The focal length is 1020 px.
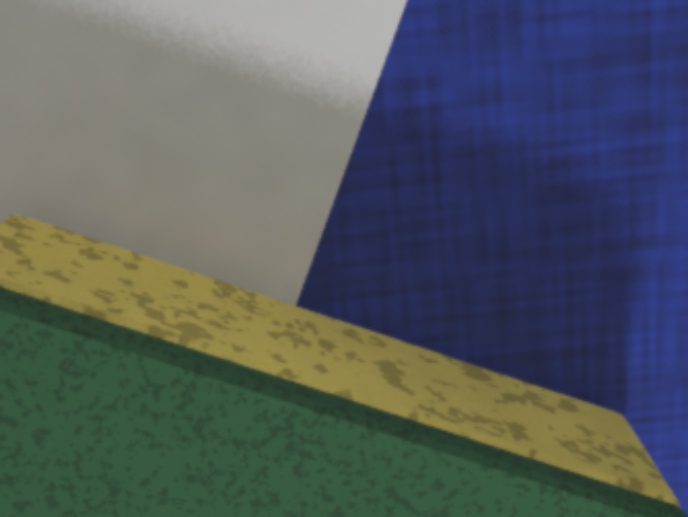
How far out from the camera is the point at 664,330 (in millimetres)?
173

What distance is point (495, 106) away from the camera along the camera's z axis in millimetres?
161

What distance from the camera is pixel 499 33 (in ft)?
0.518

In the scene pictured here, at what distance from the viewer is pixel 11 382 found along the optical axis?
133 millimetres

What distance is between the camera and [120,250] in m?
0.163
